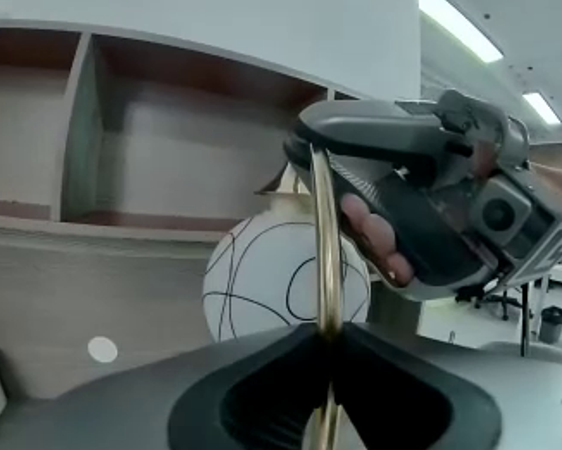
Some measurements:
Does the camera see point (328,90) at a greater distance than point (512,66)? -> No.
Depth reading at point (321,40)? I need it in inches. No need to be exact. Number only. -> 18
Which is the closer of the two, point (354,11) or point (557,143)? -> point (354,11)
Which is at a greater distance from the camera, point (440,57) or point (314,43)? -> point (440,57)
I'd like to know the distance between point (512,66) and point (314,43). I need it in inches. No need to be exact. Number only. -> 128
